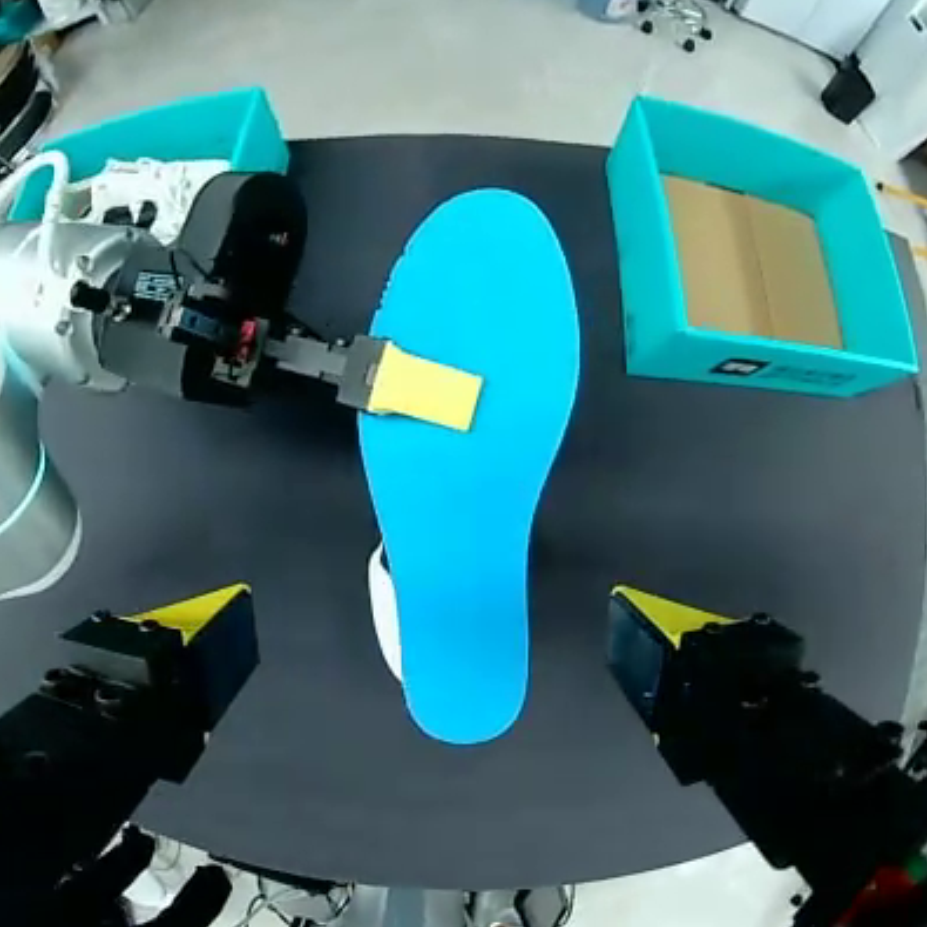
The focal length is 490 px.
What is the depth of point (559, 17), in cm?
161.5
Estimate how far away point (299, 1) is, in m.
1.670
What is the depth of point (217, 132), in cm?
50.4
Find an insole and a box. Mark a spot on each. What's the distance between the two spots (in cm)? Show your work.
Insole: at (477, 301), depth ≈ 19.9 cm
Box: at (721, 203), depth ≈ 55.2 cm
Gap in the image plane ≈ 45.3 cm
Depth gap = 55.2 − 19.9 = 35.3 cm
Distance = √(gap in the image plane² + depth gap²) = √(45.3² + 35.3²) = 57.4 cm
